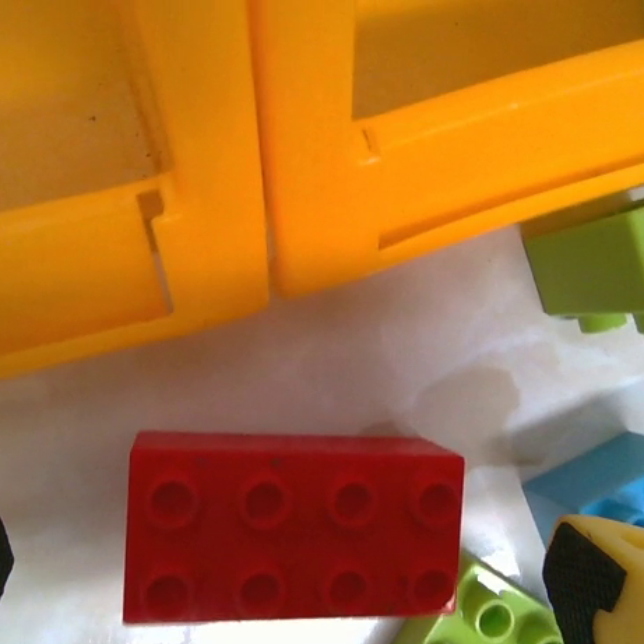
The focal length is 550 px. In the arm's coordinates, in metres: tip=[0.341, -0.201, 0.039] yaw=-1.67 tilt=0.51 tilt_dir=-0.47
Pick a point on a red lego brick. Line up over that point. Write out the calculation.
Red lego brick: at (294, 524)
Where the gripper would land: (270, 532)
Error right in the image ≈ 0.005 m
Error up in the image ≈ 0.000 m
Image right, in the arm's axes = (cos(yaw), sin(yaw)) = (cos(-1.67), sin(-1.67)) = (-0.099, -0.995)
Image up, in the arm's axes = (-sin(yaw), cos(yaw)) = (0.995, -0.099)
Move = error right · image right + error up · image up = 0.005 · (-0.099, -0.995) + 0.000 · (0.995, -0.099) = (0.000, -0.005) m
Target = tip + move = (0.341, -0.201) + (0.000, -0.005) = (0.341, -0.206) m
Distance to move = √(0.000² + (-0.005)²) = 0.005 m
Already lined up (within 0.02 m)? 0.005 < 0.02, so yes
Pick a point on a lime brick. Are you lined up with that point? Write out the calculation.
Lime brick: at (634, 259)
Where the gripper would land: (270, 532)
Error right in the image ≈ 0.065 m
Error up in the image ≈ 0.050 m
Image right, in the arm's axes = (cos(yaw), sin(yaw)) = (cos(-1.67), sin(-1.67)) = (-0.099, -0.995)
Image up, in the arm's axes = (-sin(yaw), cos(yaw)) = (0.995, -0.099)
Move = error right · image right + error up · image up = 0.065 · (-0.099, -0.995) + 0.050 · (0.995, -0.099) = (0.043, -0.070) m
Target = tip + move = (0.341, -0.201) + (0.043, -0.070) = (0.384, -0.271) m
Distance to move = √(0.043² + (-0.070)²) = 0.082 m
Lined up (within 0.02 m)? 0.082 ≥ 0.02, so no
